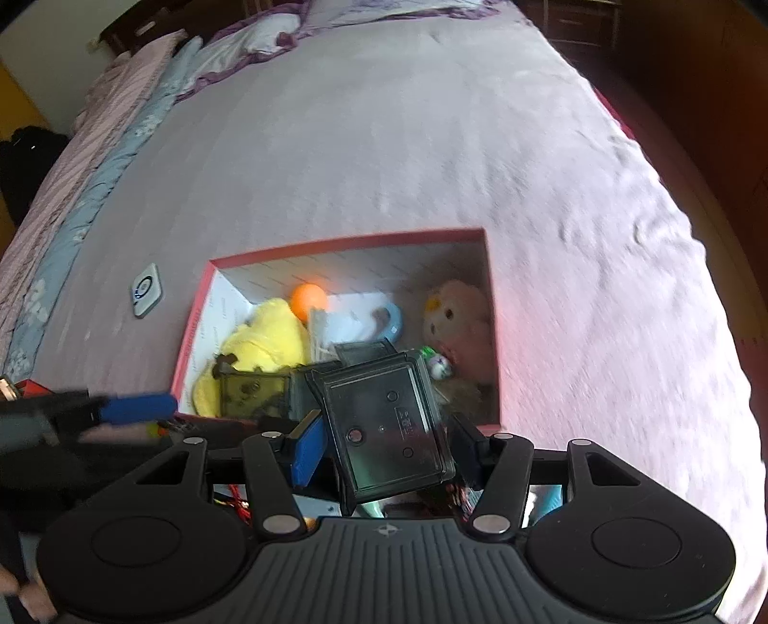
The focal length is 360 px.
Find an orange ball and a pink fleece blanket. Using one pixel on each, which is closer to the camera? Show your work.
Orange ball: at (307, 295), depth ≈ 36.1 cm
Pink fleece blanket: at (134, 78), depth ≈ 84.0 cm
Compare the depths: 36.1 < 84.0
Closer: orange ball
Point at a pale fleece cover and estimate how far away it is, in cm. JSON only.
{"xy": [433, 122], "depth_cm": 51.3}
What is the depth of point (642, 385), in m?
0.280
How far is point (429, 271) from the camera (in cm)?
34.0
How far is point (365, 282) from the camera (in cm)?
36.7
